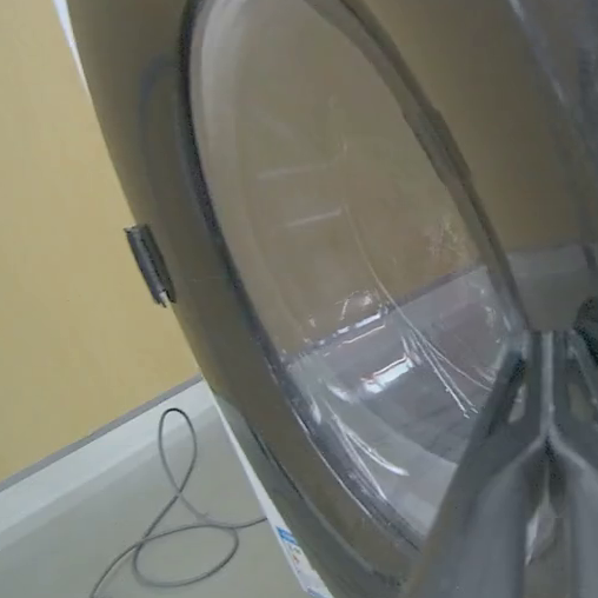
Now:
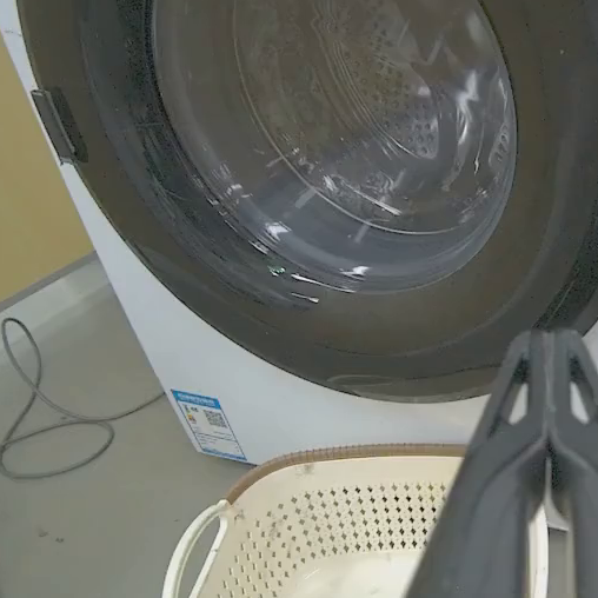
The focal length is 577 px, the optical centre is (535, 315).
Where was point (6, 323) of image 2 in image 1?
[167, 413]
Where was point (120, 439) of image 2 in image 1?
[241, 553]
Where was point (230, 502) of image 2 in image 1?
out of view
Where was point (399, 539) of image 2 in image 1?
out of view
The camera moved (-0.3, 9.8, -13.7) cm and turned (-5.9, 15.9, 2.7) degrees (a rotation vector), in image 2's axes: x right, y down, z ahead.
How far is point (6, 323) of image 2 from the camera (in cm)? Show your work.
In image 1: (167, 413)
Lens distortion: too large to triangulate
Depth by eye ≈ 99.6 cm
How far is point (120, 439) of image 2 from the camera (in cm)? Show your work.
In image 1: (241, 553)
Lens distortion: too large to triangulate
Depth by eye ≈ 81.7 cm
